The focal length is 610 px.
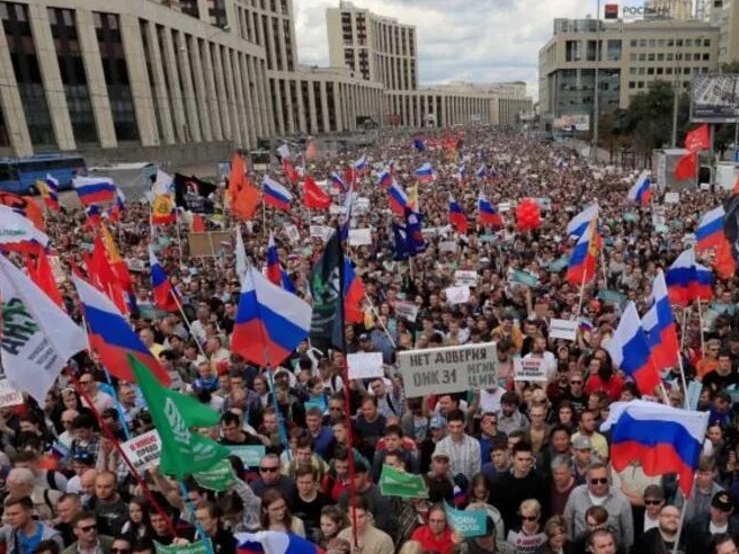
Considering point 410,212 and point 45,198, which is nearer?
point 410,212

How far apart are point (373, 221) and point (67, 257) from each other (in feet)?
33.7

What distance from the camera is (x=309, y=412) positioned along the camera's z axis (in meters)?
6.76

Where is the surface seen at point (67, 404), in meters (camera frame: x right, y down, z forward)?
(-3.74, 1.60, 8.30)

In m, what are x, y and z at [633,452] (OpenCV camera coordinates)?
(2.24, 1.48, 4.95)

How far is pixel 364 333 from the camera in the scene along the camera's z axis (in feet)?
35.5

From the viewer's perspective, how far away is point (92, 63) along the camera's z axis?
5226 centimetres

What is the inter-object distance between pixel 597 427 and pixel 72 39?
56.0 m

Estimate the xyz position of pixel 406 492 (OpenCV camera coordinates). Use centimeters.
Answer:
(31, 169, 484)

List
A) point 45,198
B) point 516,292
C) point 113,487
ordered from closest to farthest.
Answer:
point 113,487 < point 516,292 < point 45,198

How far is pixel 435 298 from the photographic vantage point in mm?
11943

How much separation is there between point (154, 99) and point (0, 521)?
57.5 metres

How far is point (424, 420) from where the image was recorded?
737 cm

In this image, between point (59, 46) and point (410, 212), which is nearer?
point (410, 212)

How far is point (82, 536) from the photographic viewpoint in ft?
16.2

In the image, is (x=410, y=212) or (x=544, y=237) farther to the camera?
(x=544, y=237)

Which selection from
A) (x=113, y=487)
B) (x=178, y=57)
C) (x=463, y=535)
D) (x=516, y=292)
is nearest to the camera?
(x=463, y=535)

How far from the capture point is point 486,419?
6.26m

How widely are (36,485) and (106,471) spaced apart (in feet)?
2.43

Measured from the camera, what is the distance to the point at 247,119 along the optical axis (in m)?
79.9

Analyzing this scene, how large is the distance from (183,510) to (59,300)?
16.0ft

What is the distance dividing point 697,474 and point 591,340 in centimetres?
471

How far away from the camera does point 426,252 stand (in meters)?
17.5
